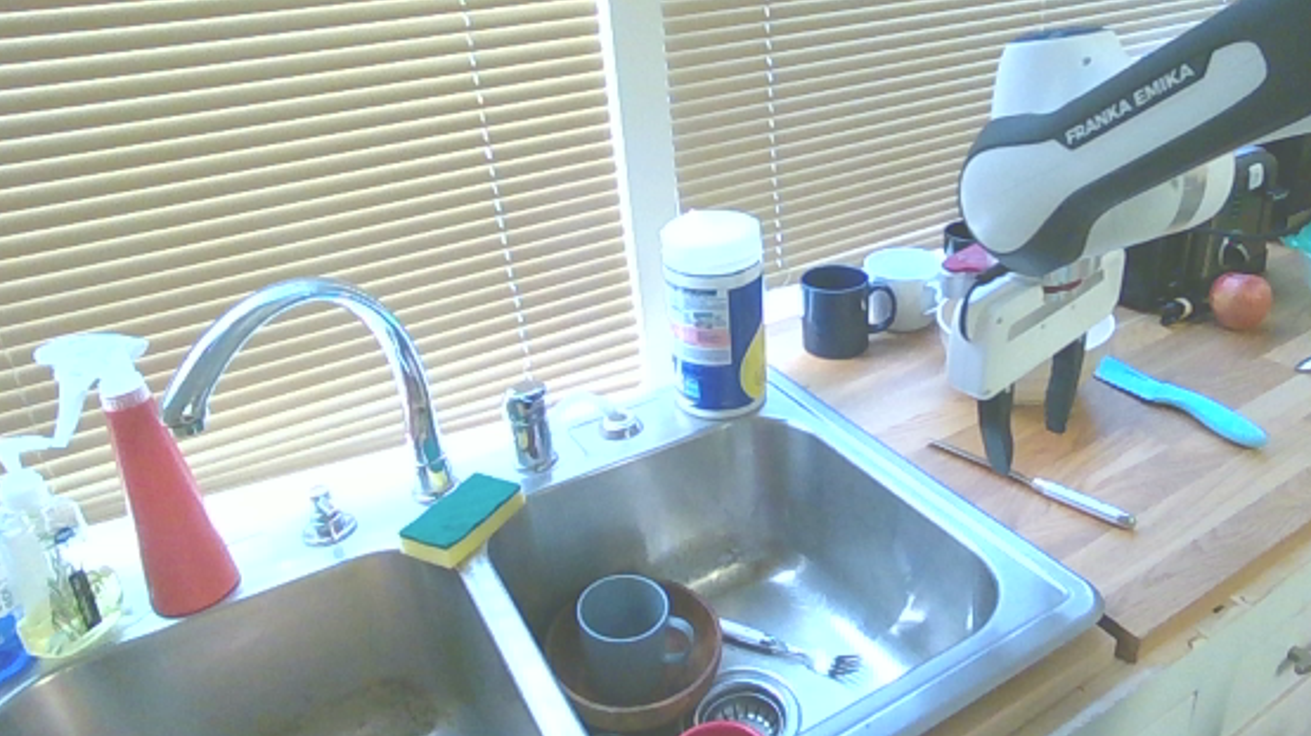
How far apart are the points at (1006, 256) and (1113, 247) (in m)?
0.069
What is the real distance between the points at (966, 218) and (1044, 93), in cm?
12.1
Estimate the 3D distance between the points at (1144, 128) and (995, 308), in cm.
21.9
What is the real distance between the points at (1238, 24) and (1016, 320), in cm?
30.9
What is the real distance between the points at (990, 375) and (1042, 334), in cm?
6.9
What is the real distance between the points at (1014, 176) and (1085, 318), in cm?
26.8
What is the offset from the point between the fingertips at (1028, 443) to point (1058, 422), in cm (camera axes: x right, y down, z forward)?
3.3, -1.6, 1.8
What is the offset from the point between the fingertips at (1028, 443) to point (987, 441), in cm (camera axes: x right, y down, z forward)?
-4.4, -0.8, -3.7
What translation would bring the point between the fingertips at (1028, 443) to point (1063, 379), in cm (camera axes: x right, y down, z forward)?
3.0, -5.5, 0.0
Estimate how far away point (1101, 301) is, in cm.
78.1
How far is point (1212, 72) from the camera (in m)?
0.442
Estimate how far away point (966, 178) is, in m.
0.584
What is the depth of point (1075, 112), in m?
0.511
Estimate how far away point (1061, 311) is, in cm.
73.8
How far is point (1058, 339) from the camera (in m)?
0.747
